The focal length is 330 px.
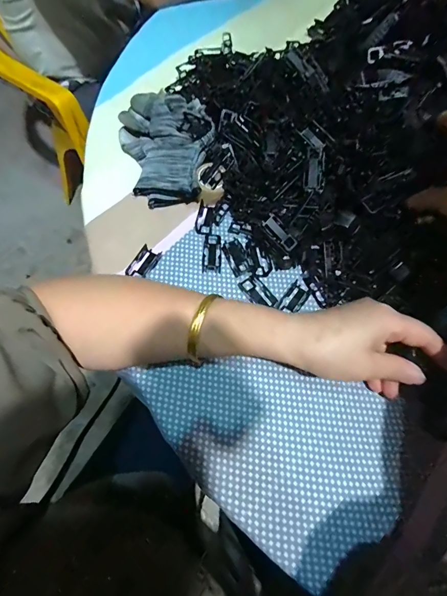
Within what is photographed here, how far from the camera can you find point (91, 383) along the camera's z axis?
1.051 m

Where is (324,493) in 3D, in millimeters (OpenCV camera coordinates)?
(78, 152, 257)

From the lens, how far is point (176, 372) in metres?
0.294

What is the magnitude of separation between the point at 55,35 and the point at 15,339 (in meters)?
0.868

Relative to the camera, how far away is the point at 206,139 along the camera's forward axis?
359 millimetres

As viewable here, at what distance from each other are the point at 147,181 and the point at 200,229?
0.263 feet

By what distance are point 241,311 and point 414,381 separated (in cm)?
14.0

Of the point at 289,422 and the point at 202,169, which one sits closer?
the point at 289,422

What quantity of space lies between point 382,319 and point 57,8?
36.23 inches

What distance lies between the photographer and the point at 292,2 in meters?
0.554

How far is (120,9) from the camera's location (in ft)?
2.513

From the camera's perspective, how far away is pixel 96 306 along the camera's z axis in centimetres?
26.4

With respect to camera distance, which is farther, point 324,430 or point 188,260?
point 188,260

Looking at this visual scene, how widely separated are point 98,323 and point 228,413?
0.427 ft

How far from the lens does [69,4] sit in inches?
27.79

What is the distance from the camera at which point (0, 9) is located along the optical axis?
2.492 ft

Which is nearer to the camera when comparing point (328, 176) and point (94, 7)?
point (328, 176)

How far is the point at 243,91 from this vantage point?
370 millimetres

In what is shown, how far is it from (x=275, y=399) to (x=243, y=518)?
0.091 meters

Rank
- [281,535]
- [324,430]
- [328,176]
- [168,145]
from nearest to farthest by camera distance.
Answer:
[281,535]
[324,430]
[328,176]
[168,145]

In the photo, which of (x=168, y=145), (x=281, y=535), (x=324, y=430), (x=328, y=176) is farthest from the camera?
(x=168, y=145)

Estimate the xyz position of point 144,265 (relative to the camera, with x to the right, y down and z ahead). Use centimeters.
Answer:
(-8.0, -3.3, 33.6)

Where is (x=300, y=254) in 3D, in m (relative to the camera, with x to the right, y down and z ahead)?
(0.076, -0.043, 0.329)
